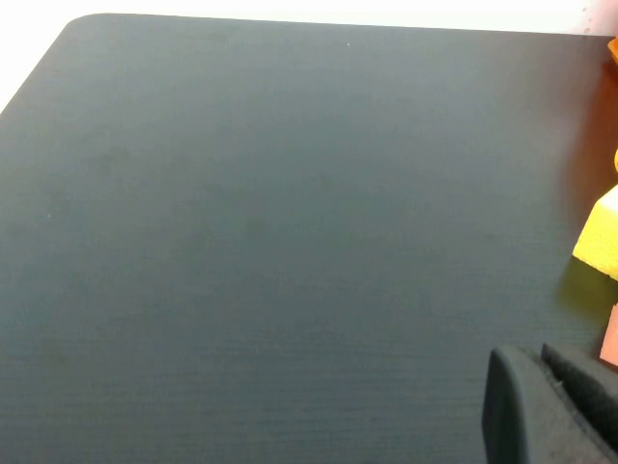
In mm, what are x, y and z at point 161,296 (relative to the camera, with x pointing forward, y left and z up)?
(260, 67, -28)

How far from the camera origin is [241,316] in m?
0.252

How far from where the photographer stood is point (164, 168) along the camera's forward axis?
0.336m

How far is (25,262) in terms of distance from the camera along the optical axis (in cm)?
27.3

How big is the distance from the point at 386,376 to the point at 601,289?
118 millimetres

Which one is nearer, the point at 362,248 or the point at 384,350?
the point at 384,350

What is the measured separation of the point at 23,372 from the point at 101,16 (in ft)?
1.256

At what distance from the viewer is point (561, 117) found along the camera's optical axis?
0.400 m

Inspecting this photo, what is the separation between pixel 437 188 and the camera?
13.05 inches

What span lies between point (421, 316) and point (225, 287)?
89 millimetres

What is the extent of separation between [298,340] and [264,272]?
0.044 meters

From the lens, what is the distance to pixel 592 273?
281 mm

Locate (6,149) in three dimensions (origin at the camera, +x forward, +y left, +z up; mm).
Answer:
(346, 180, 50)

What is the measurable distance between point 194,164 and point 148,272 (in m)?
0.091

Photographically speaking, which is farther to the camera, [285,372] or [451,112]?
[451,112]

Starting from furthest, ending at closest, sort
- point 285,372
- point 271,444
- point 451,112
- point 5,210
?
point 451,112 → point 5,210 → point 285,372 → point 271,444

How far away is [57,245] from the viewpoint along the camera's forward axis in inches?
11.16

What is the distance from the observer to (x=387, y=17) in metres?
0.526

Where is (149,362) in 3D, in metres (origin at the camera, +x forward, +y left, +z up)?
(0.232, 0.064, -0.051)

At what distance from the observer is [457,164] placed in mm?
351

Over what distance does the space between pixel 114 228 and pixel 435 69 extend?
283 mm

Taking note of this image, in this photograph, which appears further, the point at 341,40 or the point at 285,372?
the point at 341,40

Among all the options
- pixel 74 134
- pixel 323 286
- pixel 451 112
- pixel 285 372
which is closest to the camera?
pixel 285 372
